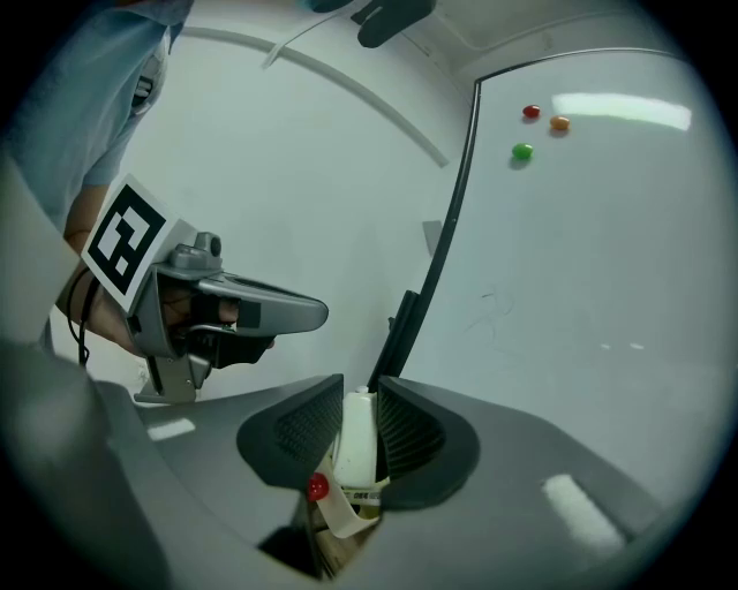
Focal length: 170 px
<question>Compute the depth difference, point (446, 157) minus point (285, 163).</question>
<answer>33.1 cm</answer>
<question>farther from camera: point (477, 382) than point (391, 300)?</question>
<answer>no</answer>
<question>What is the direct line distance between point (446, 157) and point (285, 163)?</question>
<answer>100.5 cm</answer>
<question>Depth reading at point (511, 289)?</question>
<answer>14.3 cm</answer>
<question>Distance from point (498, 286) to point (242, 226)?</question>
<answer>80.8 cm</answer>
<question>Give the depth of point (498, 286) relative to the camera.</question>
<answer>15.5 cm</answer>
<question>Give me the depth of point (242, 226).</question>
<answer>58.4 cm</answer>
